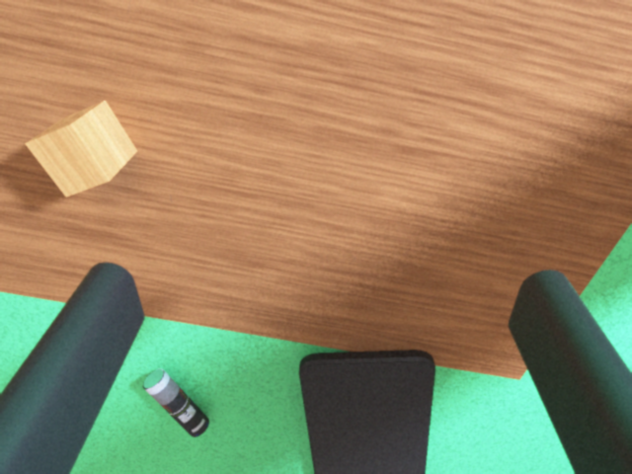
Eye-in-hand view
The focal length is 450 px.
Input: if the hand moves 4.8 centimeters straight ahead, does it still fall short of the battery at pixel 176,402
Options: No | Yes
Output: Yes
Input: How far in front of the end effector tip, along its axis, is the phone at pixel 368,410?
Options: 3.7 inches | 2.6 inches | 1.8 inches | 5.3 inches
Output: 3.7 inches
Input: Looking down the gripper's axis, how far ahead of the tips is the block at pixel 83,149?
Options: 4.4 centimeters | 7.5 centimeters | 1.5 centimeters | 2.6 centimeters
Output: 7.5 centimeters
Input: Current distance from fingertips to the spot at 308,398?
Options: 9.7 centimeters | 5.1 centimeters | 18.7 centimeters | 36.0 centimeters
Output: 18.7 centimeters
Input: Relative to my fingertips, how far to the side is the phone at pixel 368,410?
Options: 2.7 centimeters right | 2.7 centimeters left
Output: 2.7 centimeters right
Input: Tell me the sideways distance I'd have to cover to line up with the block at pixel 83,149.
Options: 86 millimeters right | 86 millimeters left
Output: 86 millimeters left
